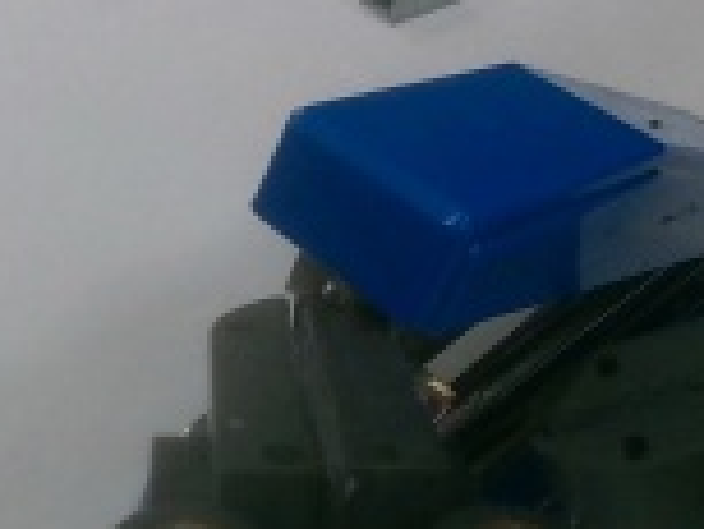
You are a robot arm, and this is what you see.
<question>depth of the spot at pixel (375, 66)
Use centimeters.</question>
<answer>24.8 cm</answer>
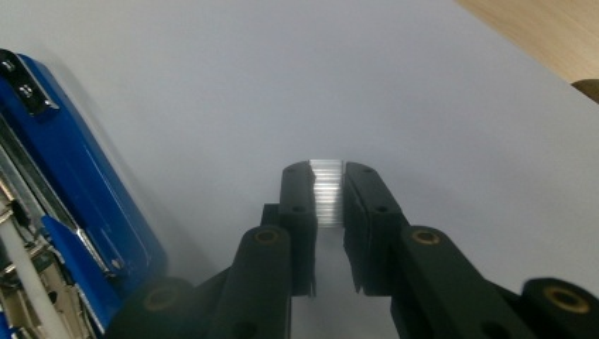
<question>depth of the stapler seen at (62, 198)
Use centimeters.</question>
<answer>11.0 cm</answer>
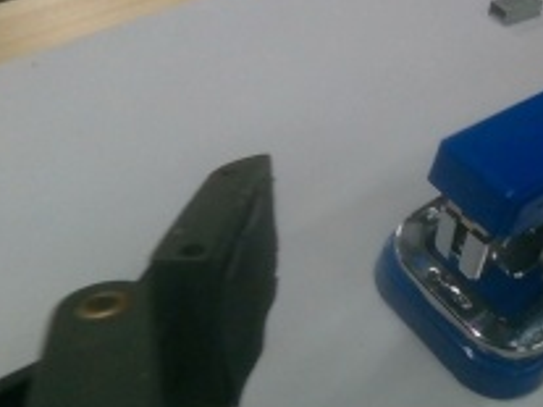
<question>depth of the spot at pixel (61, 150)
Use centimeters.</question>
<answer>22.3 cm</answer>
